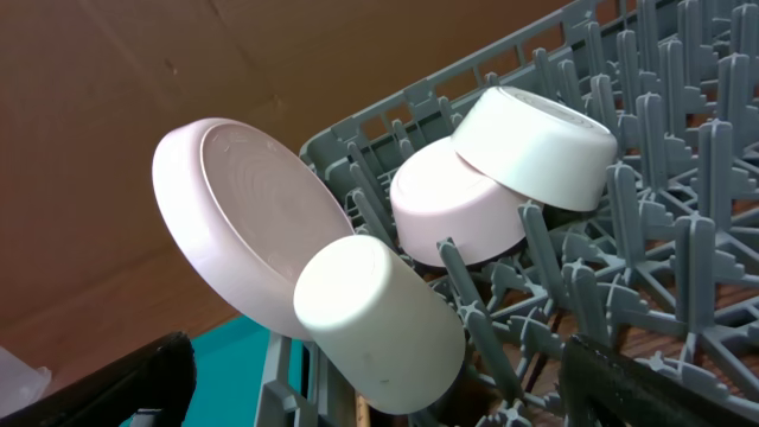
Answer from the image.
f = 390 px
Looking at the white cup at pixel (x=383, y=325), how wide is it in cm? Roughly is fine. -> Probably around 6 centimetres.
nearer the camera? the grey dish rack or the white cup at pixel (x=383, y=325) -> Going with the white cup.
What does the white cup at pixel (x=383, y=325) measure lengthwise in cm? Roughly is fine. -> Somewhere around 10 centimetres.
